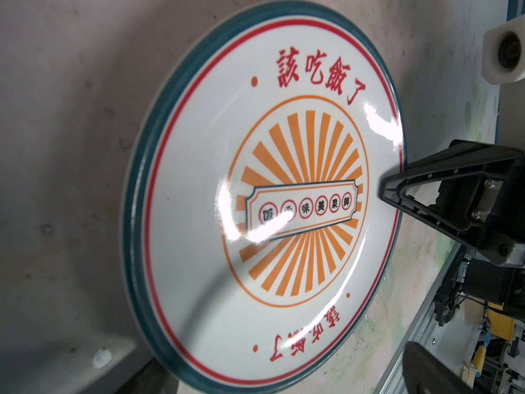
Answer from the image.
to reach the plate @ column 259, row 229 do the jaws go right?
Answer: no
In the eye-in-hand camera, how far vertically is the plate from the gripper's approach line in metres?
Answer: 0.034 meters up
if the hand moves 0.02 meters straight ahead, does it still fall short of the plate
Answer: yes
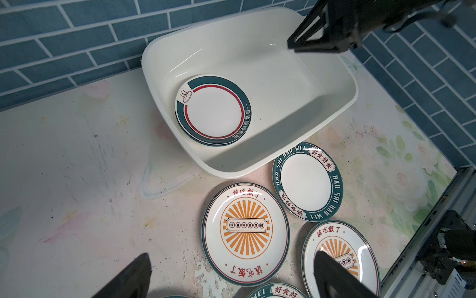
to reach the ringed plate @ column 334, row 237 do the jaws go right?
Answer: yes
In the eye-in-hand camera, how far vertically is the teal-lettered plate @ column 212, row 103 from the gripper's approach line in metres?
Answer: 0.016 meters up
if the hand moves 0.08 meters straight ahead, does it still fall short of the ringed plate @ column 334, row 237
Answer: yes
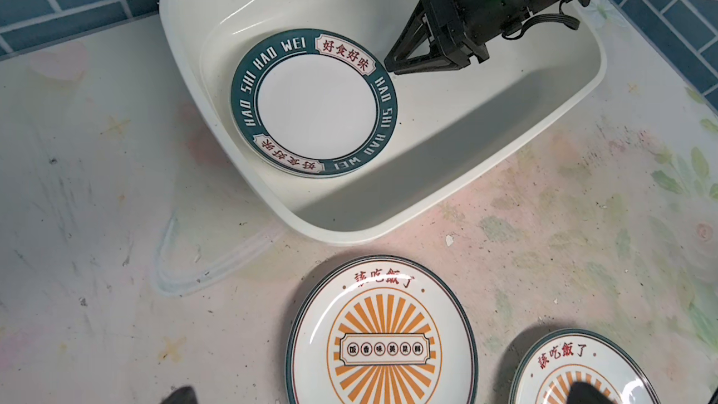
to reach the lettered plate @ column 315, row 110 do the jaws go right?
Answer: no
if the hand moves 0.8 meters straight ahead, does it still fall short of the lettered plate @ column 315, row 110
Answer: no
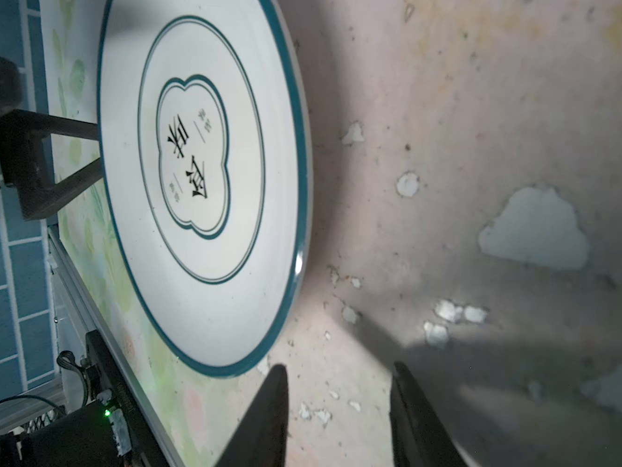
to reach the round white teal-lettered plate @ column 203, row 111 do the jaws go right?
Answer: no
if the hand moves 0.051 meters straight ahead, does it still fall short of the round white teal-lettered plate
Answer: yes
